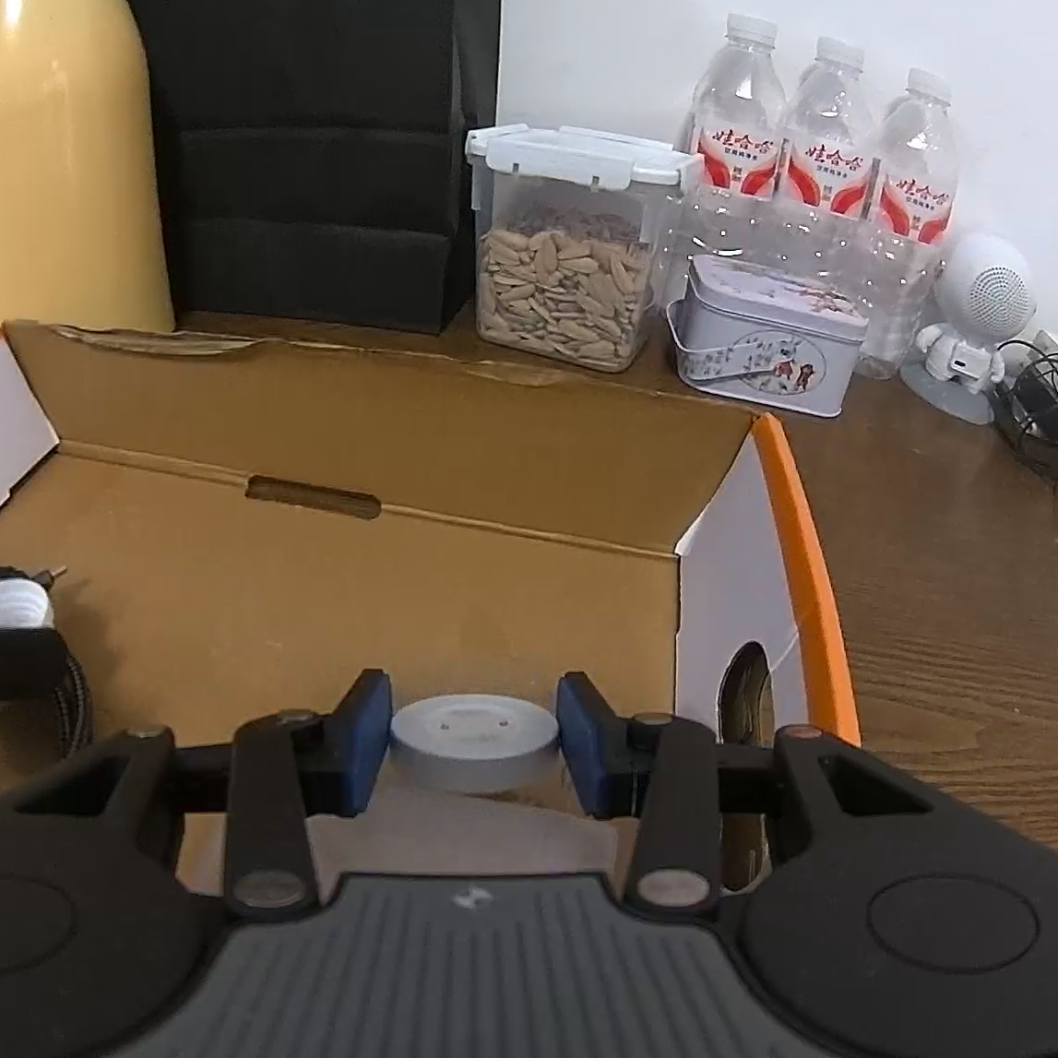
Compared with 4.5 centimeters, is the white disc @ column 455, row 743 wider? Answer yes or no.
no

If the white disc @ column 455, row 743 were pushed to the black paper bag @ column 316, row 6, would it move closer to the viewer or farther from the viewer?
farther

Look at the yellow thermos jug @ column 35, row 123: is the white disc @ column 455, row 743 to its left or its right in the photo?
right

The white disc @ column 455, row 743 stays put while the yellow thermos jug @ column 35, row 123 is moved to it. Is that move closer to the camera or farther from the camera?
closer

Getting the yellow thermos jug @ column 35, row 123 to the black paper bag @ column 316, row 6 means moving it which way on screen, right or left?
right

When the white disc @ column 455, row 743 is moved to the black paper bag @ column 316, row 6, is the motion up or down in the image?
up

